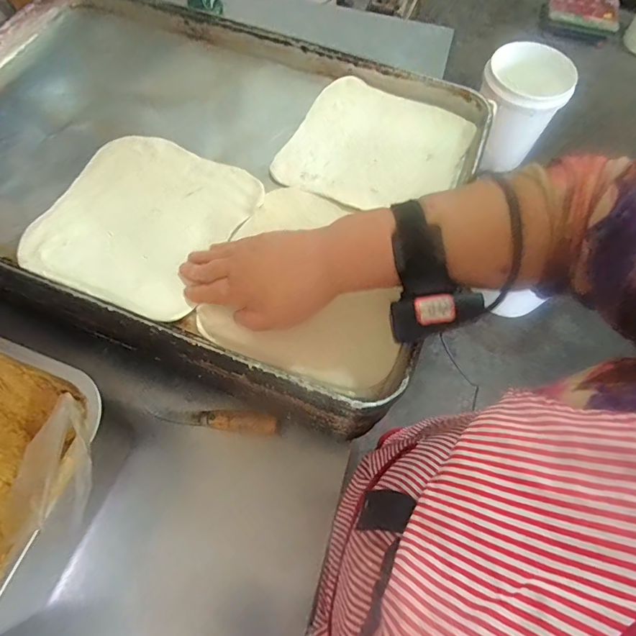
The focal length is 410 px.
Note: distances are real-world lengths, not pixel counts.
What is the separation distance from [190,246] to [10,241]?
185mm

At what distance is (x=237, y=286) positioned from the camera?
13.35 inches

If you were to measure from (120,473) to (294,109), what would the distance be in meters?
0.488

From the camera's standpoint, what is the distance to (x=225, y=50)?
537 millimetres

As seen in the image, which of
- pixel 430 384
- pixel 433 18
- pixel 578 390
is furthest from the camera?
pixel 433 18

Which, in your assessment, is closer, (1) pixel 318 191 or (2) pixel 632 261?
(2) pixel 632 261

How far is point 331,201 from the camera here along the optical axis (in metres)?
0.435

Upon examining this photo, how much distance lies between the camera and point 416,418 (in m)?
1.328

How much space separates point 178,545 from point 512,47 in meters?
1.826

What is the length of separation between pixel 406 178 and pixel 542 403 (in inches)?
11.71

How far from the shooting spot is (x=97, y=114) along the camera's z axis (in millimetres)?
496

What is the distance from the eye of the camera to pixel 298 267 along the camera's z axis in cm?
32.1

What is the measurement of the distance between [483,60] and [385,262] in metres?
2.227

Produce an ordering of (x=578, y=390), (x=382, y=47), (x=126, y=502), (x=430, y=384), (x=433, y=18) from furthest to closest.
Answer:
(x=433, y=18)
(x=430, y=384)
(x=382, y=47)
(x=126, y=502)
(x=578, y=390)

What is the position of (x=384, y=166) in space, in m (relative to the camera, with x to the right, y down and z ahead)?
(0.074, -0.169, 0.461)

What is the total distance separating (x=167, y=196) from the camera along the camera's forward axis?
433 mm

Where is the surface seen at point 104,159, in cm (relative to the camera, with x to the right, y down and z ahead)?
(-23.6, -17.6, 45.7)

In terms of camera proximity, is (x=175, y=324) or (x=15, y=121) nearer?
(x=175, y=324)

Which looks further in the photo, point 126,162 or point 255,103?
point 255,103

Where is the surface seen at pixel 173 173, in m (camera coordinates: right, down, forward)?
(-0.156, -0.156, 0.444)

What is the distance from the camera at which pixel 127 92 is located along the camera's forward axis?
0.511 meters

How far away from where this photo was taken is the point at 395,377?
35.4 centimetres

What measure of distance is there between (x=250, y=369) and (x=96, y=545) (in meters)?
0.314
